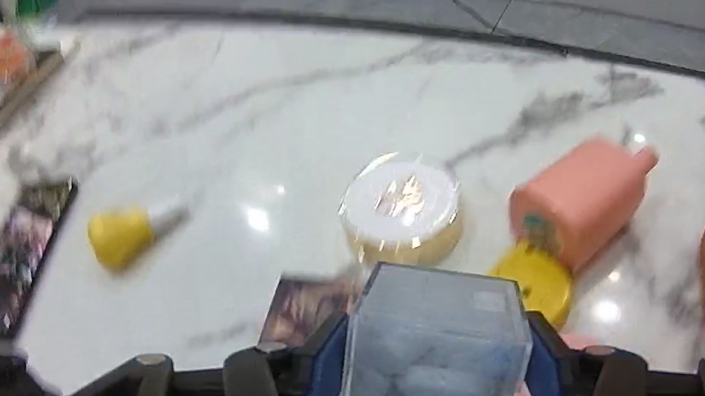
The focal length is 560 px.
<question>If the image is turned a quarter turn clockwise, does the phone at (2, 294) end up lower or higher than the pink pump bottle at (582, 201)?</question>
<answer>higher</answer>
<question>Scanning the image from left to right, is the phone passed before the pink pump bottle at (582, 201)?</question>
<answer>yes</answer>
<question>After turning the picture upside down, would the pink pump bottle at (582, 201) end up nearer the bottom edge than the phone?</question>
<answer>yes</answer>
